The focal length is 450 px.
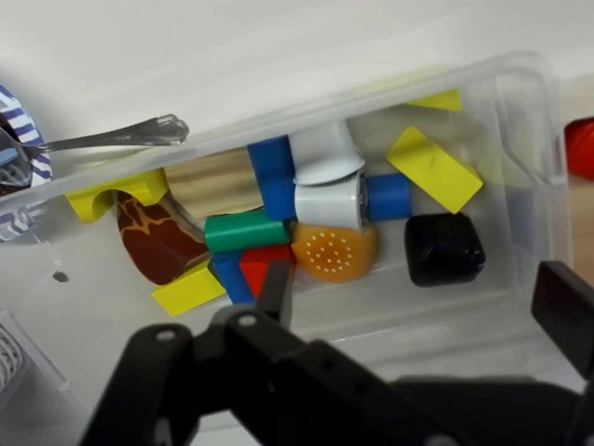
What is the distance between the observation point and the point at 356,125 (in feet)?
1.047

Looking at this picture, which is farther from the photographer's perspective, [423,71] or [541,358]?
[541,358]

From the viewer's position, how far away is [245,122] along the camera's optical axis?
0.327 m

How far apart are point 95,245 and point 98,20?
0.182 m

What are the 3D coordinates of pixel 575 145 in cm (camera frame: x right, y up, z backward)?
(17.5, 4.8, -27.4)

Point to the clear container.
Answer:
[93, 272]

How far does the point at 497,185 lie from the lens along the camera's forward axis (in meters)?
0.287

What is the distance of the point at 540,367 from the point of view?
0.409 m

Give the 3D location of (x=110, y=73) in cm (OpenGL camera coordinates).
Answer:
(-12.8, 10.3, -32.3)

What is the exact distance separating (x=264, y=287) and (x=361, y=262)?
0.729ft

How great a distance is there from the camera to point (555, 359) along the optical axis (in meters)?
0.402

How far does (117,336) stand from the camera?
45.2 centimetres

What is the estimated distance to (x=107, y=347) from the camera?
462mm

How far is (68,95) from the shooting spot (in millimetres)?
334

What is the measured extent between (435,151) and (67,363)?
1.372 feet

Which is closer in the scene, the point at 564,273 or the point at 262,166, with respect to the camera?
the point at 564,273

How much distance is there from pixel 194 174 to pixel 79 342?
0.242m

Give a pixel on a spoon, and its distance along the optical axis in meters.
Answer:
(106, 137), 0.297 meters

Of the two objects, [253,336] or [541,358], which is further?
[541,358]
